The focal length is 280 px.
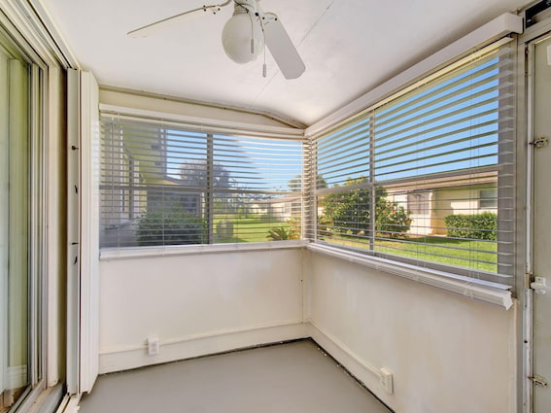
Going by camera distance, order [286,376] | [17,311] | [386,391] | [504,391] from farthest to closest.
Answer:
[286,376], [386,391], [17,311], [504,391]

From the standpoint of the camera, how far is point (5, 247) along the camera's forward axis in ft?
4.38

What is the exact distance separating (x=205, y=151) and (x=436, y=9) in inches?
74.1

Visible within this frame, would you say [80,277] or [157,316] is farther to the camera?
[157,316]

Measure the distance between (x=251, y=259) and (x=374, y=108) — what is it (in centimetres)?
164

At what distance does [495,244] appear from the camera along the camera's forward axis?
130 centimetres

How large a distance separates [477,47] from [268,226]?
1.99 meters

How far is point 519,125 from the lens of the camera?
1187 mm

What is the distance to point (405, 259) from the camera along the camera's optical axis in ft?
5.68

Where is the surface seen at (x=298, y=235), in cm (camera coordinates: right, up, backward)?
(24, -30, -287)

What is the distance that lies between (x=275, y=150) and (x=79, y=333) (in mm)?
2150

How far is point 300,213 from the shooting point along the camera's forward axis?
2.88 meters

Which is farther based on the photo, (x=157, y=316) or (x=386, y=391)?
(x=157, y=316)

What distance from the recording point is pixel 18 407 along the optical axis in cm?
145

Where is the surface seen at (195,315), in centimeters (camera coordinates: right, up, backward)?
(-70, -95, -241)

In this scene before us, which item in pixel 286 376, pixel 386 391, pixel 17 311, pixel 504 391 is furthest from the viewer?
pixel 286 376

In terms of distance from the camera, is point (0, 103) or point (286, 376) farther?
point (286, 376)

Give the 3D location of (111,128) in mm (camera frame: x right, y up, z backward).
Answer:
(-1327, 627, -2213)

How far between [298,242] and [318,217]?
0.32 metres

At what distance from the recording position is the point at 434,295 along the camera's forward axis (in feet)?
5.03

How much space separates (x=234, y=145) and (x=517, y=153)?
6.64ft

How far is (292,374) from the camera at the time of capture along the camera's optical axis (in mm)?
2156

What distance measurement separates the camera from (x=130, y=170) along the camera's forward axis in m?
2.25
